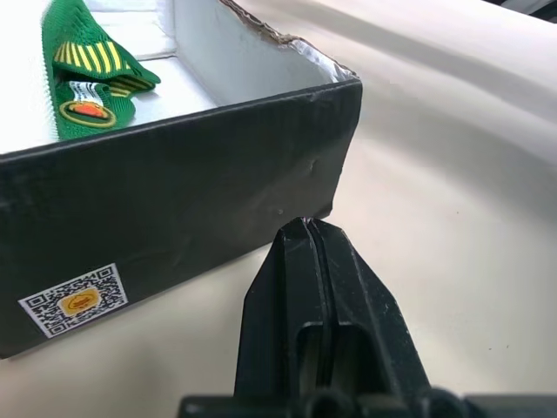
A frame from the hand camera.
the surface at (88, 263) vs the surface at (258, 320) closest = surface at (258, 320)
the surface at (90, 272) to the surface at (236, 187) dist (inches) = 2
viewer distance to the surface at (90, 272) (inches) = 4
camera depth of the surface at (278, 104) (inches) = 4
the surface at (236, 187) z-depth (inches) = 4
greater camera distance (the surface at (338, 304), the surface at (183, 132)) = surface at (183, 132)
